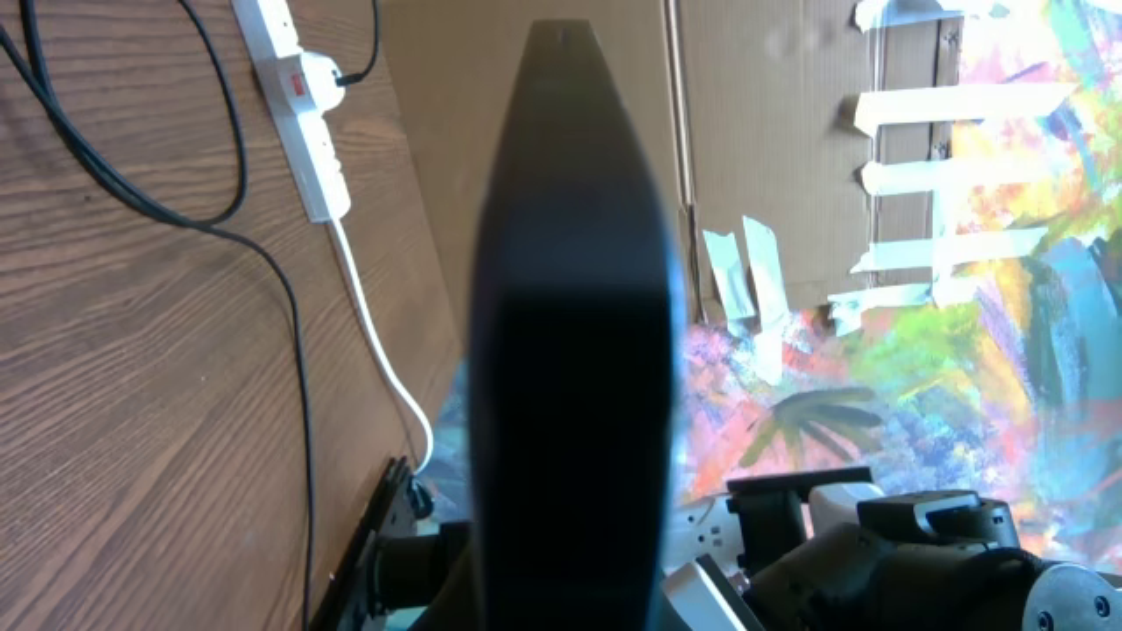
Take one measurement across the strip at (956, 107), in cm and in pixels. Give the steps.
Physical size: about 32.7 cm
Edge pixels: (853, 115), (1061, 100)
Size in pixels = sqrt((1061 - 853)^2 + (115 - 100)^2) = 209 px
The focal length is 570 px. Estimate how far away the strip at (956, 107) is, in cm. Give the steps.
Distance from the camera = focal length * physical size / size in pixels = 570 * 32.7 / 209 = 89.2 cm
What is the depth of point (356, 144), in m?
0.705
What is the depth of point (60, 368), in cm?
28.5
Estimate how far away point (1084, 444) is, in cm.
113.9
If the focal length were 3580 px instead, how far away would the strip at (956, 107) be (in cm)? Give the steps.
Distance from the camera = focal length * physical size / size in pixels = 3580 * 32.7 / 209 = 560.1 cm
